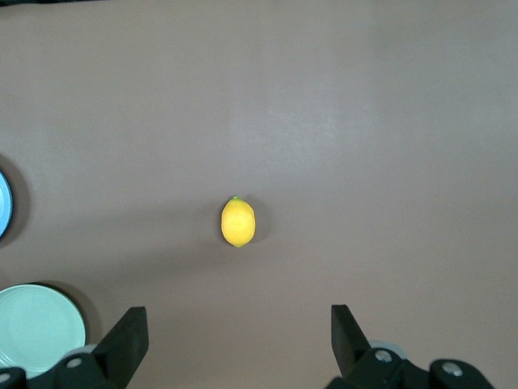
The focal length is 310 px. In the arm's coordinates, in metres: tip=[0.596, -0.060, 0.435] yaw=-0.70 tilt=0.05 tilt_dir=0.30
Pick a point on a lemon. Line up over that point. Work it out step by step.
Lemon: pixel (238, 218)
Where the gripper would land: (247, 212)
Gap right in the image ≈ -0.016 m
Gap up in the image ≈ -0.009 m
Image right, in the arm's axes = (cos(yaw), sin(yaw)) = (cos(-0.70), sin(-0.70)) = (0.765, -0.644)
Image up, in the arm's axes = (-sin(yaw), cos(yaw)) = (0.644, 0.765)
Move = gap right × image right + gap up × image up = -0.016 × (0.765, -0.644) + (-0.009) × (0.644, 0.765) = (-0.018, 0.003) m
Goal = tip + move = (0.596, -0.060) + (-0.018, 0.003) = (0.578, -0.057) m
Length of the move = √((-0.018)² + 0.003²) = 0.018 m
Lined up before the move (within 0.02 m)? 0.018 < 0.02, so yes
